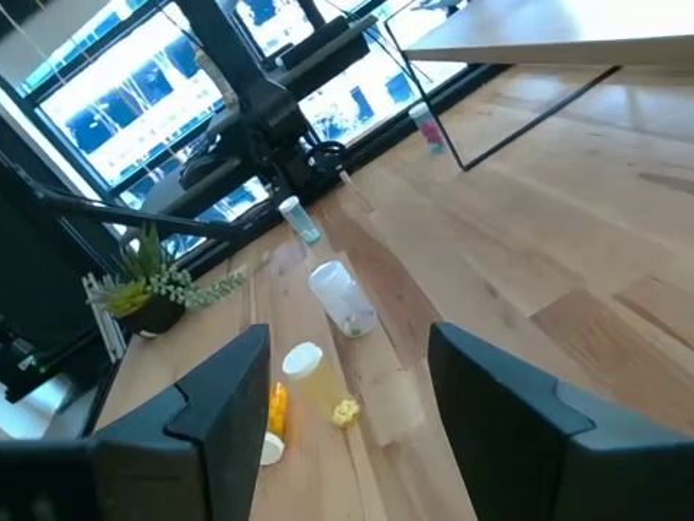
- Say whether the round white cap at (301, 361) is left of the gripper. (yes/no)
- Yes
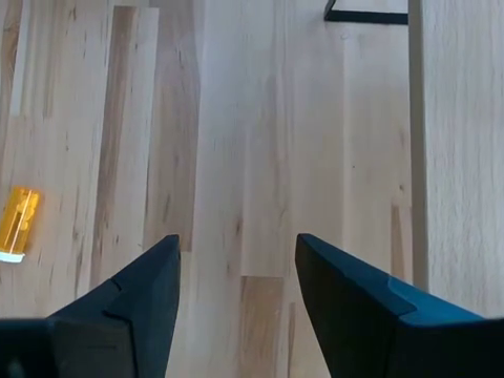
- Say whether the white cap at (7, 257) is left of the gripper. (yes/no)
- Yes
